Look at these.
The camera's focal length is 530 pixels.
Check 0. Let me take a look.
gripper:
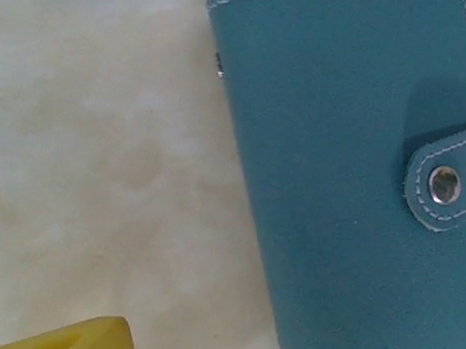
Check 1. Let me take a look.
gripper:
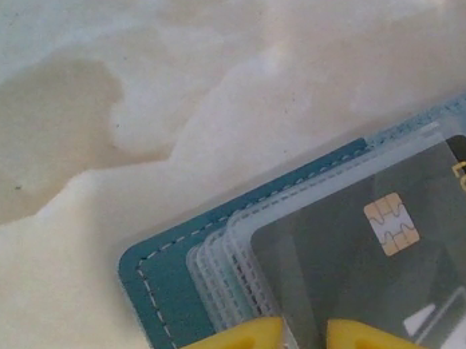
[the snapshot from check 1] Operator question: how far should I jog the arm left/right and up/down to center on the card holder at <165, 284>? Left 26 millimetres, then up 8 millimetres
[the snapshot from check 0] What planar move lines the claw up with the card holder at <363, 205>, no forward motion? Right 14 millimetres, then up 6 millimetres
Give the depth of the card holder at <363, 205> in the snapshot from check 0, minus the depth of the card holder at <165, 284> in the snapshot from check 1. 29 millimetres
